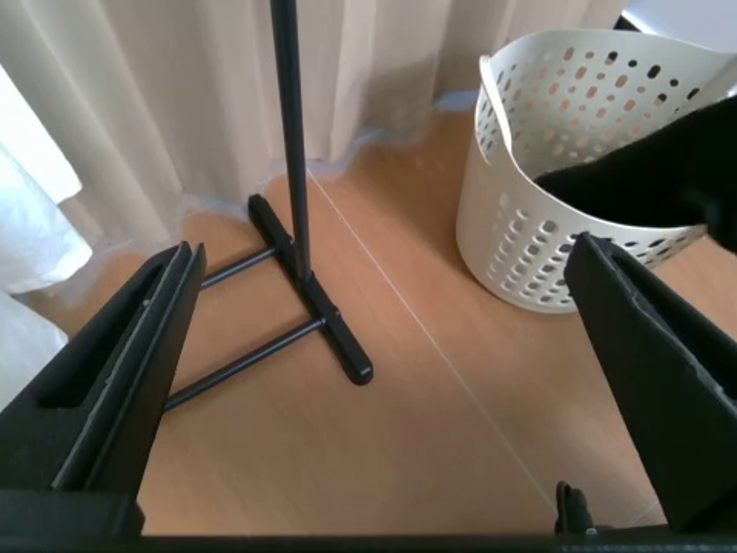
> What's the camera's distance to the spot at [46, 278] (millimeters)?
About 505 mm
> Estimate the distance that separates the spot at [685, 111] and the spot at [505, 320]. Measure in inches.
About 16.9 in
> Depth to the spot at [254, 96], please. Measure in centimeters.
About 78.8 cm
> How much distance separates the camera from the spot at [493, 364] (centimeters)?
About 84.9 cm
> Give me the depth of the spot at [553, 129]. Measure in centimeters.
About 93.4 cm
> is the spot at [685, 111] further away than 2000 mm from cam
No
